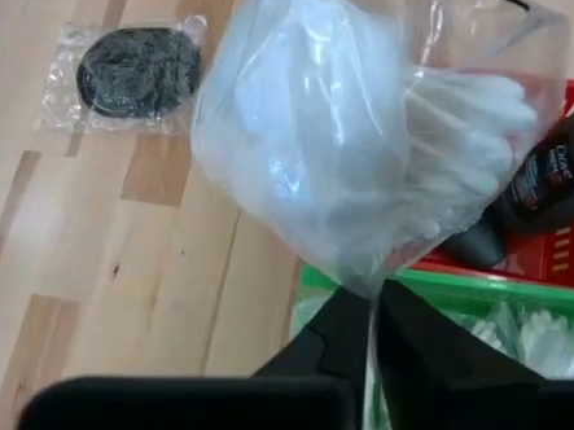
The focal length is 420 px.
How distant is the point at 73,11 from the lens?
1.184ft

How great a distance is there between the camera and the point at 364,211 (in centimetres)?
10.0

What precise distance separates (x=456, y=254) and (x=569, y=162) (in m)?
0.087

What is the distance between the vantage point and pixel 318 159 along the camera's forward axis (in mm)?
100

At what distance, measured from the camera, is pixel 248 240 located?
0.281 meters

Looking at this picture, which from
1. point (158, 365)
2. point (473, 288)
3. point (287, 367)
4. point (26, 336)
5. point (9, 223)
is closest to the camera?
point (287, 367)

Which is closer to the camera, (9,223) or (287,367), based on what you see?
(287,367)

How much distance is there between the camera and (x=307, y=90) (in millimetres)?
98

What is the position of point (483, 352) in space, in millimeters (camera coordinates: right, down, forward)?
(31, 22, 62)

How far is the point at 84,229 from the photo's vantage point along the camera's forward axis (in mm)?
308

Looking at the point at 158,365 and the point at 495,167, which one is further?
the point at 158,365

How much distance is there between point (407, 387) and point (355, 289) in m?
0.026

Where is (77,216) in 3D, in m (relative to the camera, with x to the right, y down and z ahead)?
(-0.147, 0.001, 0.311)

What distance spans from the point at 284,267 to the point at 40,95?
239 mm

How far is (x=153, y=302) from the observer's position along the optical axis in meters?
0.283

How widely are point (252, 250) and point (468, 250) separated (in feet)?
0.443

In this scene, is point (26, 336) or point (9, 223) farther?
point (9, 223)

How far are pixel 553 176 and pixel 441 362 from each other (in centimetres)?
15.1

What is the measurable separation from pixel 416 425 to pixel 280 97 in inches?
2.92

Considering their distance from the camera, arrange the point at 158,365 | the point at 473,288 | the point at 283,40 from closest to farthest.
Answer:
the point at 283,40 < the point at 473,288 < the point at 158,365

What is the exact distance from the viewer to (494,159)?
0.341 feet

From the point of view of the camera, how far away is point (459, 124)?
0.342 feet

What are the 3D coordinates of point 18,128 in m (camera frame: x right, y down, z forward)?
(-0.203, -0.066, 0.341)
